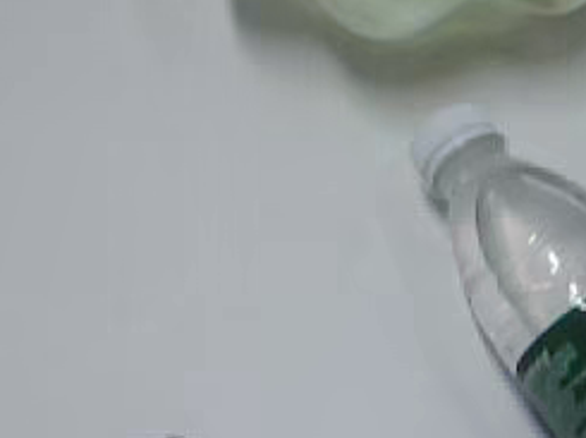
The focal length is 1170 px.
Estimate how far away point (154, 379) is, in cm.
40.2
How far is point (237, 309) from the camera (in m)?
0.416
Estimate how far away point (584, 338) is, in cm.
35.4
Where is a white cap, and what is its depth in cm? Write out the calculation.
Position in the image: (453, 125)
Edges: (414, 166), (485, 112)
Size in pixels = √((485 − 414)² + (166 − 112)²) = 89 px
Actual size ≈ 3.2 cm
Distance = focal length × actual size ÷ size in pixels = 1170 × 3.2 ÷ 89 = 42.1 cm
